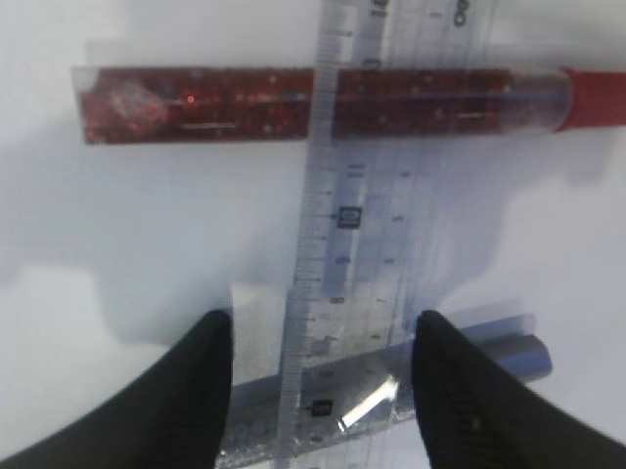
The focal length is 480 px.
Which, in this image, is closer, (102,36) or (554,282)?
(102,36)

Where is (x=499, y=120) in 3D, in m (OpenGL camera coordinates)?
(0.040, 0.021, -0.104)

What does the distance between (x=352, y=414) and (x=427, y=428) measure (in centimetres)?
2.6

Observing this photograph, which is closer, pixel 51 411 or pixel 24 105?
pixel 24 105

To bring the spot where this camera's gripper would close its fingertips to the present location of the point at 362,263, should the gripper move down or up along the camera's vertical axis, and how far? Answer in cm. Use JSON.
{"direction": "up", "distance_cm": 2.0}

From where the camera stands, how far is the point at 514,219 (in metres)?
0.126

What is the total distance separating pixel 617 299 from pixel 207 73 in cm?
13.3

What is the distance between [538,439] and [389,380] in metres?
0.066

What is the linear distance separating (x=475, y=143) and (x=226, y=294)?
7.0 cm

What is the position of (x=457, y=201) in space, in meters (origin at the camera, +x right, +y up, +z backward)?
(0.036, 0.004, -0.120)

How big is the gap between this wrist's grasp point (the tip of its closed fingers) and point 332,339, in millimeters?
8

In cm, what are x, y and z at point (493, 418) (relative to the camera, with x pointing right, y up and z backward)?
(2.7, -3.1, -7.4)

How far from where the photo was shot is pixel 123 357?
116 mm

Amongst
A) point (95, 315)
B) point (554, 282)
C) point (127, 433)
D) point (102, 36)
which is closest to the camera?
point (127, 433)

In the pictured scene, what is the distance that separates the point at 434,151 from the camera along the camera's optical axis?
0.114 meters

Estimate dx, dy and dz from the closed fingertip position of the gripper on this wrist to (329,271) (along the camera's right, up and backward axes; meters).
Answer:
(0.002, 0.019, 0.001)

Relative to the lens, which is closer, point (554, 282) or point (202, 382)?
point (202, 382)

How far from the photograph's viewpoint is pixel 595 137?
0.399ft

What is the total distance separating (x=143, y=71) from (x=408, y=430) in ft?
0.403

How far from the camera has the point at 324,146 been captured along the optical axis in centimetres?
10.6

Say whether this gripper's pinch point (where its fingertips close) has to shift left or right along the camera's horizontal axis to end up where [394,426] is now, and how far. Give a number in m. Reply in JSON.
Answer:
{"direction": "right", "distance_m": 0.022}

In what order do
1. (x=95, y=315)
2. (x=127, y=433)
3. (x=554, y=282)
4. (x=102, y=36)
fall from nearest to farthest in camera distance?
1. (x=127, y=433)
2. (x=102, y=36)
3. (x=95, y=315)
4. (x=554, y=282)

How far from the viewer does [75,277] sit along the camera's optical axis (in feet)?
0.349

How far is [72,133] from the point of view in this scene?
0.312 ft

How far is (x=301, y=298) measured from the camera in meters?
0.121

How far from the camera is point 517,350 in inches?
5.31

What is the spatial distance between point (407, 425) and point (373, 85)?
0.102 meters
